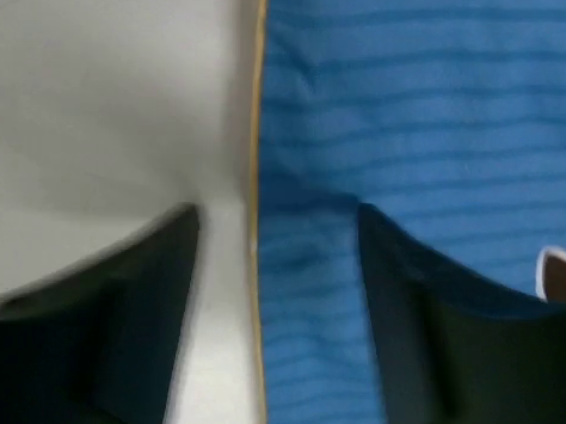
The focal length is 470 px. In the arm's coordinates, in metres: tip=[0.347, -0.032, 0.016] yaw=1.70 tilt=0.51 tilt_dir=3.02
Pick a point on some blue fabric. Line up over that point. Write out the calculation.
Blue fabric: at (469, 59)
Going straight down, the gripper lands at: (275, 211)
Error right in the picture ≈ 0.056 m
Error up in the picture ≈ 0.048 m
Picture right, in the arm's axes = (cos(yaw), sin(yaw)) = (cos(1.70), sin(1.70)) = (-0.129, 0.992)
Picture up, in the arm's axes = (-sin(yaw), cos(yaw)) = (-0.992, -0.129)
Move = error right × picture right + error up × picture up = 0.056 × (-0.129, 0.992) + 0.048 × (-0.992, -0.129) = (-0.055, 0.049) m
Goal = tip + move = (0.347, -0.032) + (-0.055, 0.049) = (0.292, 0.017) m
Distance to move = √((-0.055)² + 0.049²) = 0.074 m
Lined up before the move (within 0.02 m)? 0.074 ≥ 0.02, so no
